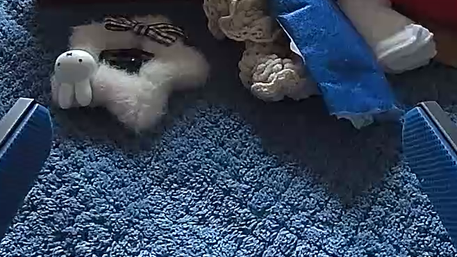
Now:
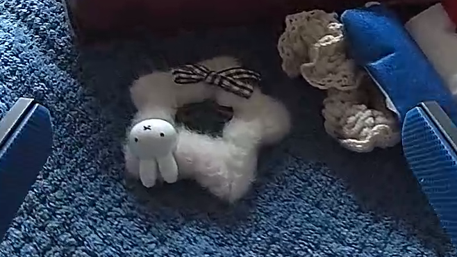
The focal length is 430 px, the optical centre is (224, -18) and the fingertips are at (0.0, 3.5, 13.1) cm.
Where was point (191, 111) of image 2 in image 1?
[117, 54]
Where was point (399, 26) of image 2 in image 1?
out of view
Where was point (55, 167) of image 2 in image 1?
out of view
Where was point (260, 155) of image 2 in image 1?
[172, 95]
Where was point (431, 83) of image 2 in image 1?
[349, 41]
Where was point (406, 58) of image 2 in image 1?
[319, 13]
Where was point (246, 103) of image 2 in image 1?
[166, 49]
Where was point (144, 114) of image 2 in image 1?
[72, 49]
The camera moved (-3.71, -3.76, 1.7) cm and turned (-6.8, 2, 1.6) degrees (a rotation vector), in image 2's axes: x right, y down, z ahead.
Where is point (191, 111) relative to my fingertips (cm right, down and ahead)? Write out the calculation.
Same point in image 1: (117, 54)
Lens distortion: small
With the camera's turn undone = (117, 54) rotated by (6.8, -2, -1.6) degrees = (104, 6)
Parallax in y = 6 - 111 = -105 px
Pixels from centre = 6 - (-18) = 24 px
Depth = (focal length × move down - pixels from centre × move ahead) / parallax = (430 × (-3.76) - 24 × 1.7) / (-105) = (-1616.8 - 40.8) / (-105) = -1657.6 / (-105) = 15.8 cm
Right of the camera ≈ -1.3 cm
Down from the camera ≈ 4.9 cm
From the fingertips = (right, down, depth) - fingertips = (-1.3, 4.9, 15.8) - (0.0, 3.5, 13.1) = (-1.3, 1.4, 2.7) cm
Between the fingers? no
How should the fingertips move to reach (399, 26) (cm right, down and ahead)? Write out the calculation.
Same point in image 1: out of view, so can't triangulate
Estimated depth ≈ 16.5 cm
Right of the camera ≈ 7.1 cm
Down from the camera ≈ 1.8 cm
From the fingertips = (right, down, depth) - fingertips = (7.1, 1.8, 16.5) - (0.0, 3.5, 13.1) = (7.1, -1.7, 3.4) cm
Between the fingers? no
